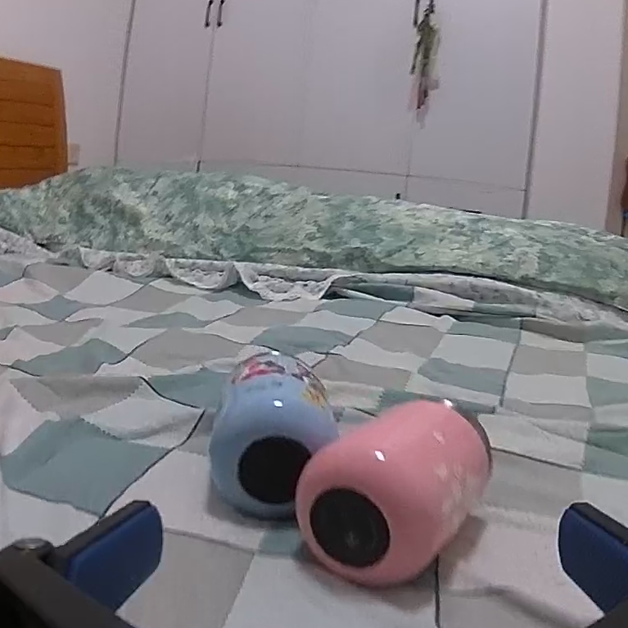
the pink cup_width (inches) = 3.0
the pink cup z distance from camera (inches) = 11.2
